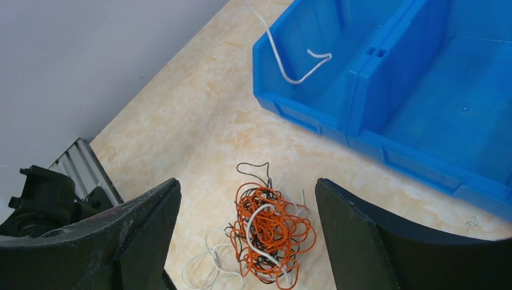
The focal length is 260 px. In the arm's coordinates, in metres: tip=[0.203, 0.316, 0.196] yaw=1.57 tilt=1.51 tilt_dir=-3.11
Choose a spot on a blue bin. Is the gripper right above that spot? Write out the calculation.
Blue bin: pixel (431, 121)
Going straight down, the gripper lands at: (310, 248)
Gap right in the picture ~ 0.157 m
Gap up in the picture ~ 0.134 m
Picture right, in the arm's axes = (cos(yaw), sin(yaw)) = (cos(1.57), sin(1.57)) = (0.001, 1.000)
Picture up, in the arm's axes = (-sin(yaw), cos(yaw)) = (-1.000, 0.001)
Move = gap right * picture right + gap up * picture up = 0.157 * (0.001, 1.000) + 0.134 * (-1.000, 0.001) = (-0.134, 0.157) m
Goal = tip + move = (0.203, 0.316) + (-0.134, 0.157) = (0.069, 0.473) m
Length of the move = sqrt((-0.134)**2 + 0.157**2) = 0.206 m
Lined up (within 0.02 m)? 0.206 >= 0.02, so no
